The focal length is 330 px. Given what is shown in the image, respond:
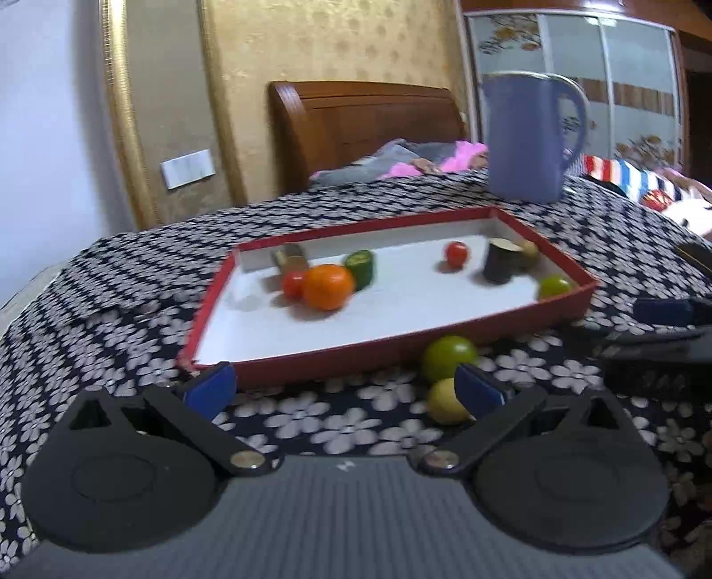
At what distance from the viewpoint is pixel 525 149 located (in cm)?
47.1

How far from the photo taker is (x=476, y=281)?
0.298 meters

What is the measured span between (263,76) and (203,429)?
136.7cm

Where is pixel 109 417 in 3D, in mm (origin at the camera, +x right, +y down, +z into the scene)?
(-60, 34, 64)

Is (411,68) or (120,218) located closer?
(120,218)

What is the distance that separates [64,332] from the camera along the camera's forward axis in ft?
1.019

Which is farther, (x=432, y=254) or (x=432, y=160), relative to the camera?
(x=432, y=160)

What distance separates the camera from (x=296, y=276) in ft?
0.999

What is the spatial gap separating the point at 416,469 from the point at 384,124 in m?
1.778

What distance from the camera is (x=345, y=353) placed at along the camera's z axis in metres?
0.202

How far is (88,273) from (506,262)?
2.187 ft

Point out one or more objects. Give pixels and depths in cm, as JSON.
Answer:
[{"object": "red tray", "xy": [447, 328], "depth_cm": 20.2}, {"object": "yellow fruit", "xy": [445, 399], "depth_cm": 16.6}, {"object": "blue kettle", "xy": [529, 138], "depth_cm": 46.0}, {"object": "green fruit", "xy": [554, 287], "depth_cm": 22.9}]

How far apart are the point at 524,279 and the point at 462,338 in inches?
5.66

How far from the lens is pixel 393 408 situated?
0.633 ft

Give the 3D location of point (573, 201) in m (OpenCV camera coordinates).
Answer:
(0.408, -0.147, 0.478)

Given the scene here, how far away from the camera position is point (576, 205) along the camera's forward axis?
457 mm

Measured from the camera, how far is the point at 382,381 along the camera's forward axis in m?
0.214

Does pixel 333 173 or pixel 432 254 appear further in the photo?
pixel 333 173
